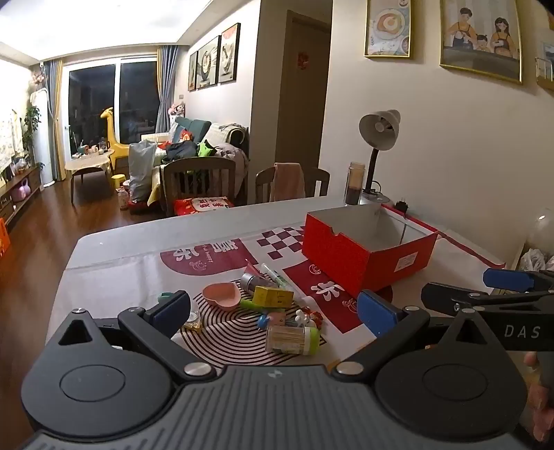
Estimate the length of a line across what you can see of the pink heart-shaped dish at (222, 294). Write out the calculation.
Actual span ~ 7.1 cm
Opposite edges: (203, 296), (241, 296)
Apparent span = 241 - 203 = 38 px
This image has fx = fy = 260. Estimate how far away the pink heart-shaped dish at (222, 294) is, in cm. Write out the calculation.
Depth = focal length * actual span / apparent span = 260 * 7.1 / 38 = 48.6 cm
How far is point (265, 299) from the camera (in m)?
0.413
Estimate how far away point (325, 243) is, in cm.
54.5
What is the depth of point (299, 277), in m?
0.562
